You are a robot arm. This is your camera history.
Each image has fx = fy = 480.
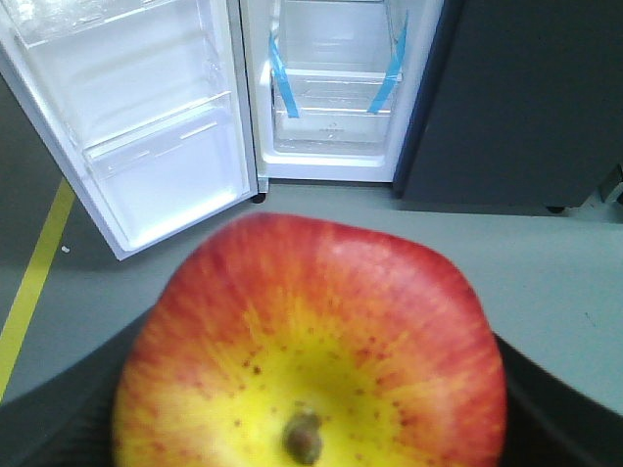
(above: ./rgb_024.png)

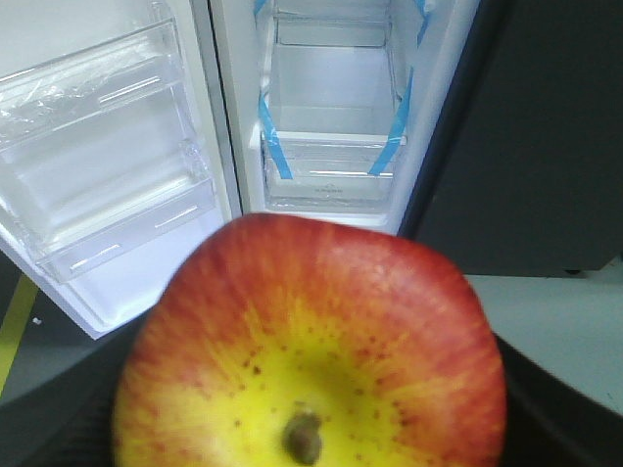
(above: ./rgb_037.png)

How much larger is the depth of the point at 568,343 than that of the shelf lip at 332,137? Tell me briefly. That's about 6.5in.
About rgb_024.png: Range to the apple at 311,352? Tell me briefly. It's about 3.3in away.
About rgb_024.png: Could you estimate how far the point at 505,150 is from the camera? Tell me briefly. Close to 42.9in.
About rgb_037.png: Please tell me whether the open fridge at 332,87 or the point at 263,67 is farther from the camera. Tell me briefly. The open fridge at 332,87 is the farther one.
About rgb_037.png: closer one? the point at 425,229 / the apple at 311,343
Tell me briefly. The apple at 311,343, by the look of it.
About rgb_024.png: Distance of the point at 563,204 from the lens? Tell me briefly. Around 49.4in.
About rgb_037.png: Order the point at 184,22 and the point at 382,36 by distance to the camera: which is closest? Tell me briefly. The point at 184,22 is nearer the lens.
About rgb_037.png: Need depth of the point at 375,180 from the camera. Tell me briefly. It's roughly 42.9in from the lens.
